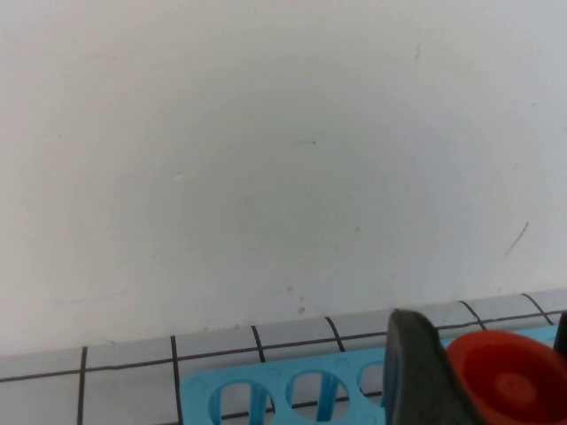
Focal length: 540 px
Ranking the surface at <418, 328> and the surface at <485, 258> by depth, the farther comes out as the surface at <485, 258>.
Relative to the camera, the surface at <89, 360> sits at a depth of 31.5 cm.
The distance from the camera to the surface at <407, 251> is 33.1 cm.
From the look of it, the surface at <494, 254> is 35.1 cm from the camera.
From where the picture was taken, the surface at <124, 253> is about 28.5 cm away.
Seen from the camera, the surface at <466, 27> lies at a depth of 26.2 cm.
